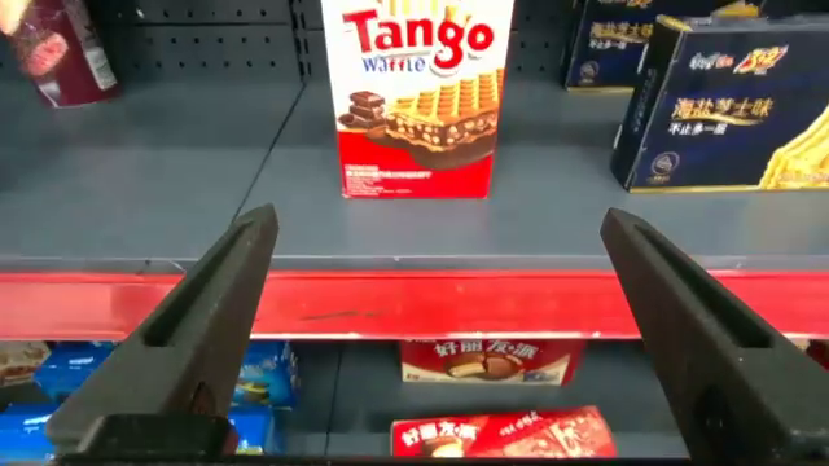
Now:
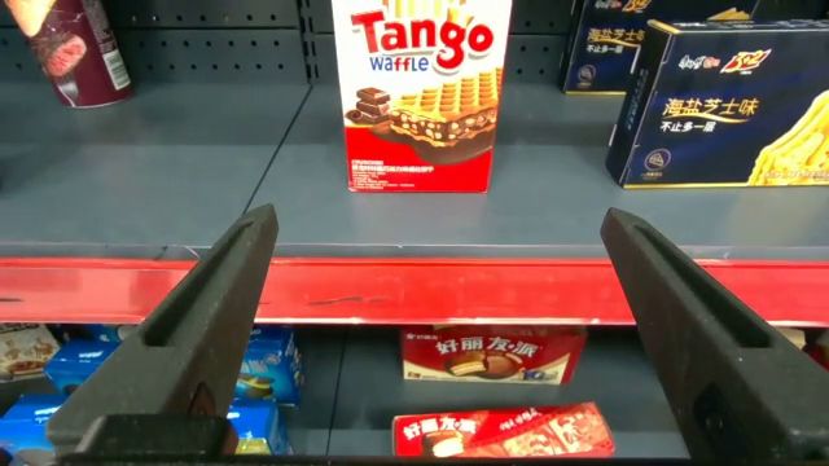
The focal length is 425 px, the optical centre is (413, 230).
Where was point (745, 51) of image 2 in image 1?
[760, 49]
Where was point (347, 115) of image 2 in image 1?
[340, 120]
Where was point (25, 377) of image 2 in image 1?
[17, 382]
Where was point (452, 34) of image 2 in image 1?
[450, 33]
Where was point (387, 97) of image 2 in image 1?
[382, 100]
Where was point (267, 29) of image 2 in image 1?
[257, 25]
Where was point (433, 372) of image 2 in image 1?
[432, 373]
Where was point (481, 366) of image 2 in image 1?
[480, 368]
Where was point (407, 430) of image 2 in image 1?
[406, 436]
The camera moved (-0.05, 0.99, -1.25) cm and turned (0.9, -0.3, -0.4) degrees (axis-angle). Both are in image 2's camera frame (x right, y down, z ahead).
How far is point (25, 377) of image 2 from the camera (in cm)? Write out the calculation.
In image 1: (17, 382)
Lens distortion: small
Without the rotation = (17, 382) rotated by (-0.9, 0.3, 0.4) degrees = (18, 386)
Shift in y = 386 − 377 = 9 px, too small to triangulate
Estimated depth ≈ 60.4 cm
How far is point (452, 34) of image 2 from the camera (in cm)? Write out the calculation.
In image 1: (450, 33)
Lens distortion: small
Without the rotation = (450, 33) rotated by (-0.9, 0.3, 0.4) degrees = (453, 41)
Shift in y = 41 − 34 = 7 px, too small to triangulate
Estimated depth ≈ 23.1 cm
